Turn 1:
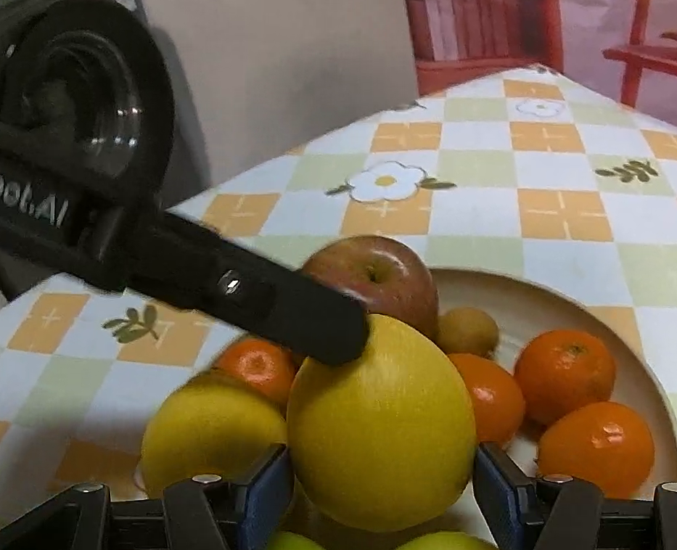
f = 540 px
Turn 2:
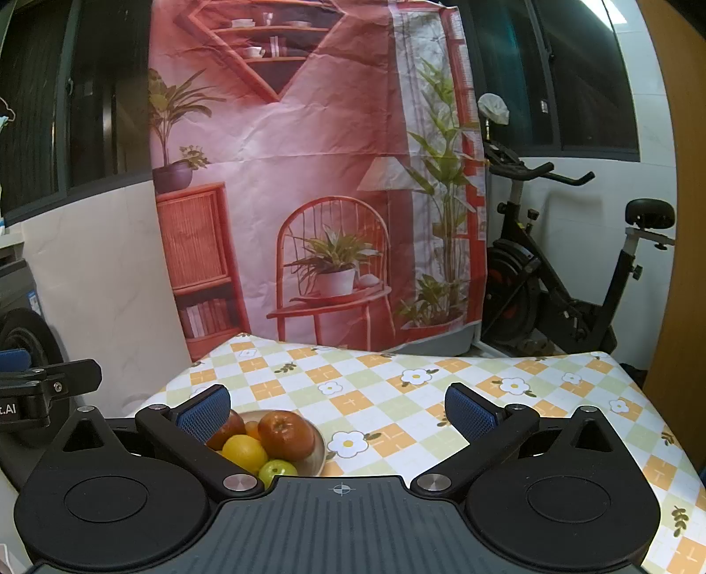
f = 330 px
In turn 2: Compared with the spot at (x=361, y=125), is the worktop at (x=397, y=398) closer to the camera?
yes
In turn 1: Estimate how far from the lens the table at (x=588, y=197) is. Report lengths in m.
0.320
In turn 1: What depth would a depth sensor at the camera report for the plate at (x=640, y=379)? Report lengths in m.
0.179
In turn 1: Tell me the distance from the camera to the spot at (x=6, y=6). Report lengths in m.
0.734
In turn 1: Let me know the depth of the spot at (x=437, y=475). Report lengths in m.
0.123
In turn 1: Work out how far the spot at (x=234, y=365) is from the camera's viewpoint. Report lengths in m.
0.217
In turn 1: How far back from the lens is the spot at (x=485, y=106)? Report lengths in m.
0.451
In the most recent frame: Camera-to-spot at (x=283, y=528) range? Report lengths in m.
0.045
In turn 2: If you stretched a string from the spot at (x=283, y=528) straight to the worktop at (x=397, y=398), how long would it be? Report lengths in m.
0.503
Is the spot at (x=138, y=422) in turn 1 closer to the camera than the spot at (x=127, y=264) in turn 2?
yes
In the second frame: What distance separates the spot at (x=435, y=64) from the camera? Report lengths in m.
1.001
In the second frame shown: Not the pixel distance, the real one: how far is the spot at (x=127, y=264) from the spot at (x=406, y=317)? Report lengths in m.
1.112
